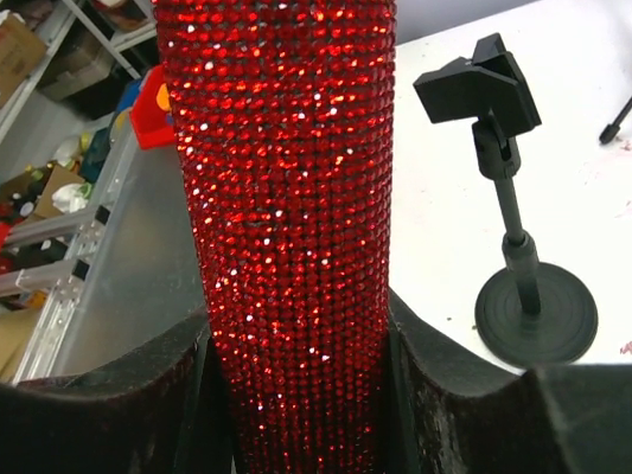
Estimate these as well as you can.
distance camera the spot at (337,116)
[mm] Around 72 millimeters
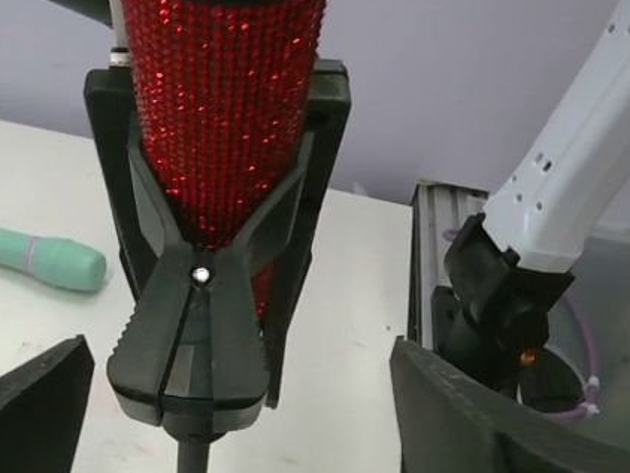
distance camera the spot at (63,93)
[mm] Around 761 millimeters
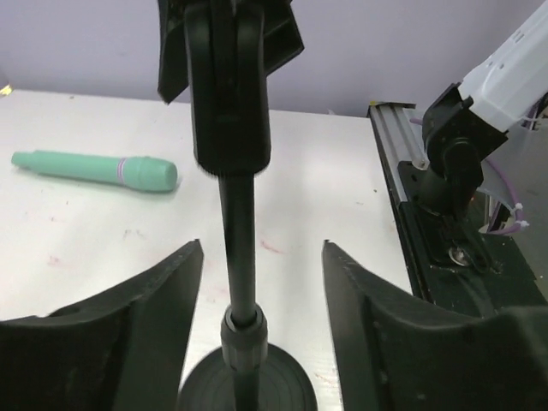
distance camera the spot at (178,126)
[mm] Around 580 millimeters
